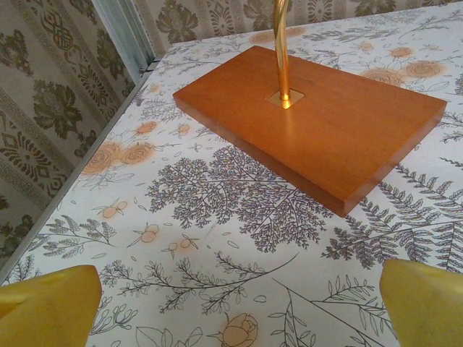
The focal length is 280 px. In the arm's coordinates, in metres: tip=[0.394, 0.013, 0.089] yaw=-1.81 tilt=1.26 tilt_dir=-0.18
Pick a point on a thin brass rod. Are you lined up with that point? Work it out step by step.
Thin brass rod: pixel (281, 43)
Spot straight below the gripper: (267, 339)
Error right in the image ≈ 0.037 m
Error up in the image ≈ 0.175 m
Image right, in the arm's axes = (cos(yaw), sin(yaw)) = (cos(-1.81), sin(-1.81)) = (-0.237, -0.972)
Image up, in the arm's axes = (-sin(yaw), cos(yaw)) = (0.972, -0.237)
Move = error right * image right + error up * image up = 0.037 * (-0.237, -0.972) + 0.175 * (0.972, -0.237) = (0.161, -0.077) m
Goal = tip + move = (0.394, 0.013) + (0.161, -0.077) = (0.555, -0.064) m
Distance to move = sqrt(0.161^2 + (-0.077)^2) = 0.178 m
Lined up (within 0.02 m)? 0.178 >= 0.02, so no
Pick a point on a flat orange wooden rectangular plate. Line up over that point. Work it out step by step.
Flat orange wooden rectangular plate: pixel (326, 123)
Spot straight below the gripper: (267, 339)
Error right in the image ≈ 0.061 m
Error up in the image ≈ 0.138 m
Image right, in the arm's axes = (cos(yaw), sin(yaw)) = (cos(-1.81), sin(-1.81)) = (-0.237, -0.972)
Image up, in the arm's axes = (-sin(yaw), cos(yaw)) = (0.972, -0.237)
Move = error right * image right + error up * image up = 0.061 * (-0.237, -0.972) + 0.138 * (0.972, -0.237) = (0.120, -0.092) m
Goal = tip + move = (0.394, 0.013) + (0.120, -0.092) = (0.514, -0.079) m
Distance to move = sqrt(0.120^2 + (-0.092)^2) = 0.151 m
Lined up to begin with (within 0.02 m)? 0.151 >= 0.02, so no
